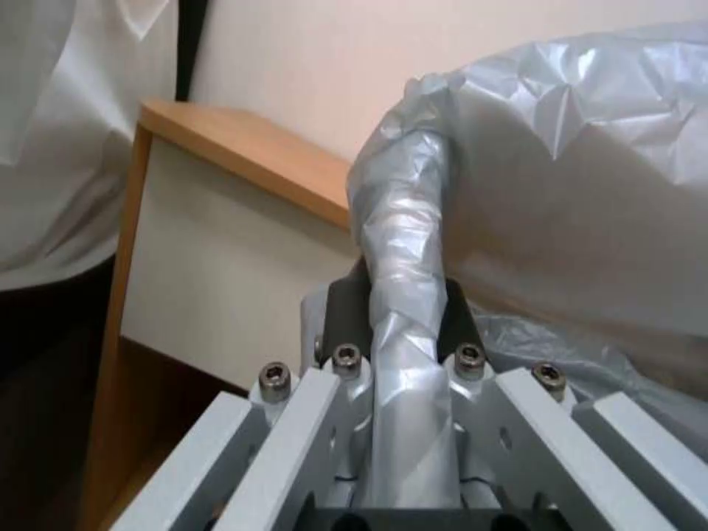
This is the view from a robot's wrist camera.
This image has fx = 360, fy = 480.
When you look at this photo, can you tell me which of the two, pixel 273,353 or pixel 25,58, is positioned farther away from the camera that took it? pixel 273,353
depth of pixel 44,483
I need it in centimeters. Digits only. 47.3
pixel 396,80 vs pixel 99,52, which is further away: pixel 396,80
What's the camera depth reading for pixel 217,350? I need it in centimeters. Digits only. 33.5
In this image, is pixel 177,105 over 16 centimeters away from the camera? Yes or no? Yes
